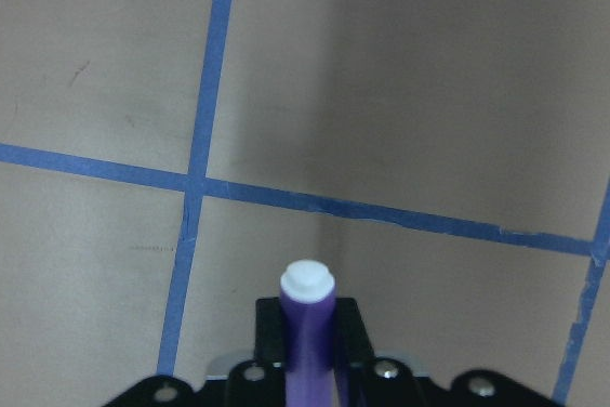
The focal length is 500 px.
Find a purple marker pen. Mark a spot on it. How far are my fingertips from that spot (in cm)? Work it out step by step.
Where the fingertips would meet: pixel (305, 329), depth: about 16.0 cm
Purple marker pen: pixel (308, 285), depth: about 14.0 cm
Ahead = object depth - fingertip depth = 14.0 - 16.0 = -2.0 cm
Right of the fingertips: about -0.1 cm
Down from the fingertips: about -1.9 cm
Distance = sqrt(ahead^2 + right^2 + down^2) = sqrt((-2.0)^2 + (-0.1)^2 + (-1.9)^2) = 2.8 cm
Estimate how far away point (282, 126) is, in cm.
27.6
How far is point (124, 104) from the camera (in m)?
0.271
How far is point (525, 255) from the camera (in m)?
0.292
